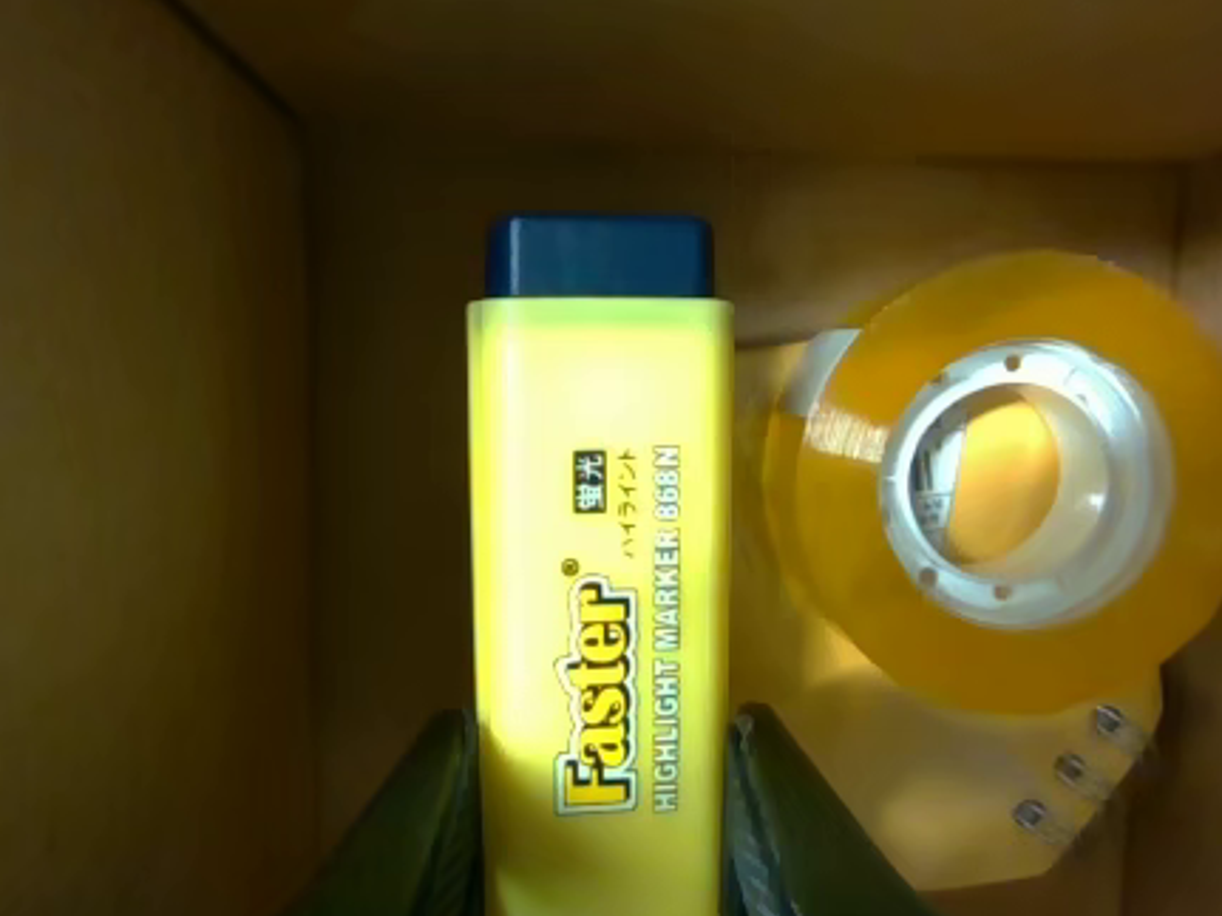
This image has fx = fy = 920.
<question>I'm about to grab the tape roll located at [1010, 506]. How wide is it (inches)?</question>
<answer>Around 2.1 inches across.</answer>
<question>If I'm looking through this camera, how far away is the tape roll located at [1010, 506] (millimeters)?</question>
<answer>Close to 115 millimeters.</answer>
